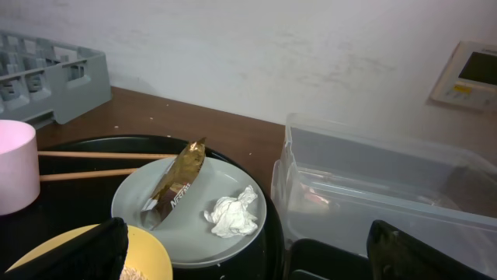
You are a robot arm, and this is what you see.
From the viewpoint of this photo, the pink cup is 260 mm away.
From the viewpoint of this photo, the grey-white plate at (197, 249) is 273 mm away.
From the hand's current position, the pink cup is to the left.
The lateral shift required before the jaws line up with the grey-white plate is 54 mm left.
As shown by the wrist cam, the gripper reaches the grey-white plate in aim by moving down.
